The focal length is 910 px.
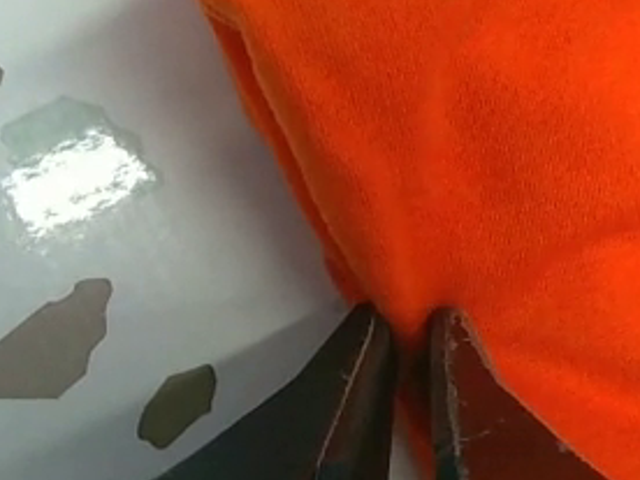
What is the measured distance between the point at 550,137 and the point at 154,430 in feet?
0.243

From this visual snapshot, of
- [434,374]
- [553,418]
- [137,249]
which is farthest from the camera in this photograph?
[137,249]

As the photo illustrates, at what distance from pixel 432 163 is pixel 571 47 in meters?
0.029

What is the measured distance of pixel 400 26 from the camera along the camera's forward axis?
129mm

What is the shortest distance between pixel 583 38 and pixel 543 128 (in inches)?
0.62

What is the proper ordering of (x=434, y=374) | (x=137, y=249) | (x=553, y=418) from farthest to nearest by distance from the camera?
(x=137, y=249) > (x=434, y=374) > (x=553, y=418)

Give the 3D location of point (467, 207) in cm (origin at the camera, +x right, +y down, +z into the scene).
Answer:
(2.3, -0.5, 13.8)

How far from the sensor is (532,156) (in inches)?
5.38

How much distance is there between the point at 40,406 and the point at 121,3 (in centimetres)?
6.0

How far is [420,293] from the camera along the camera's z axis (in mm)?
139

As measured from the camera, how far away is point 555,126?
136 mm

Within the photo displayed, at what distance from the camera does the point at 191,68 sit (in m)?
0.144

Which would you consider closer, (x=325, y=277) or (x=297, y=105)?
(x=297, y=105)

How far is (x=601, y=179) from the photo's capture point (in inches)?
5.48

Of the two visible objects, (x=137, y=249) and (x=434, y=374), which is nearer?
(x=434, y=374)

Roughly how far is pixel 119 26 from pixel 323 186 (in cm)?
4.0

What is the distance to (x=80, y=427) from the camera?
0.138 m

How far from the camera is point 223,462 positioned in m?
0.091

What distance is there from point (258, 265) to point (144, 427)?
0.096 feet

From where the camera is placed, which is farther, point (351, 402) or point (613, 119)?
point (613, 119)

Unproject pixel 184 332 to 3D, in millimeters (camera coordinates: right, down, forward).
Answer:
(-20, 14, 143)

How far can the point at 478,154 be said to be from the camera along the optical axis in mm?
136

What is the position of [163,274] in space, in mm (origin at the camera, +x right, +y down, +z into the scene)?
(-23, 5, 142)
